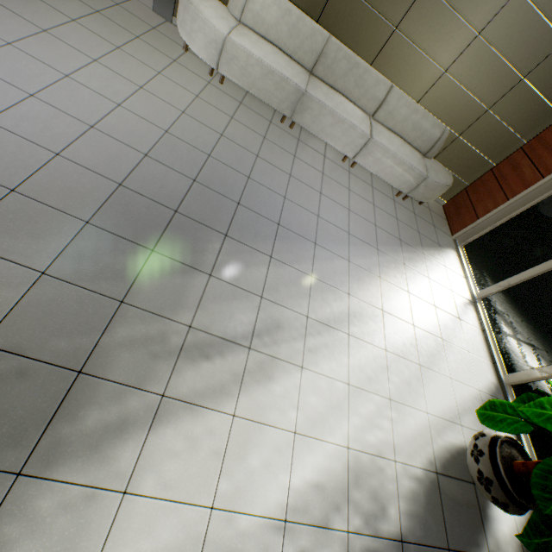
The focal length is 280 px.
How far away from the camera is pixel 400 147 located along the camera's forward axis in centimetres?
451

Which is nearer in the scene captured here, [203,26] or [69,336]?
[69,336]

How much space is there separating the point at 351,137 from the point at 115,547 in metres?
4.99

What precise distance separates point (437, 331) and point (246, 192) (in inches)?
117

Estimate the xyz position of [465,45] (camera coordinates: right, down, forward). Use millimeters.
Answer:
(2690, -3278, 3922)

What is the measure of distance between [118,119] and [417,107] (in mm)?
4415

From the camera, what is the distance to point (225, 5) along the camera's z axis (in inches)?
158

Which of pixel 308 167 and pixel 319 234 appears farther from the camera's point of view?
pixel 308 167

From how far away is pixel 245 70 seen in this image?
384 cm

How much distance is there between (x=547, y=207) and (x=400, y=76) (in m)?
3.01

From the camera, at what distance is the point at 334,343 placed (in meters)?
2.67

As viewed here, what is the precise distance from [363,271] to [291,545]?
8.72 feet

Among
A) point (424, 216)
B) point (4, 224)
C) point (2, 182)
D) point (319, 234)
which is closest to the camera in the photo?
point (4, 224)

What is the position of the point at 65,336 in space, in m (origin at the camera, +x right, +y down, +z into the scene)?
(-1.29, 0.37, 1.69)

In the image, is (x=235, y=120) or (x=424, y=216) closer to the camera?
(x=235, y=120)

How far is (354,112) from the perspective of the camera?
169 inches

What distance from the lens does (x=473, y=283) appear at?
4742 millimetres

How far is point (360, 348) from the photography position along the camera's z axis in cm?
279

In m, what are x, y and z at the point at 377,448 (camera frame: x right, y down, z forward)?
(0.86, 1.45, 2.33)

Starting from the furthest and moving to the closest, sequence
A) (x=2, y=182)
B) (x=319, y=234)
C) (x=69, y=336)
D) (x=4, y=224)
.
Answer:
(x=319, y=234)
(x=2, y=182)
(x=4, y=224)
(x=69, y=336)

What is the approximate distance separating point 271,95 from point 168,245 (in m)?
3.04

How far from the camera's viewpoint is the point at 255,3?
378cm

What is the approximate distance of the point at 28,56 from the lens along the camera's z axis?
8.61 ft
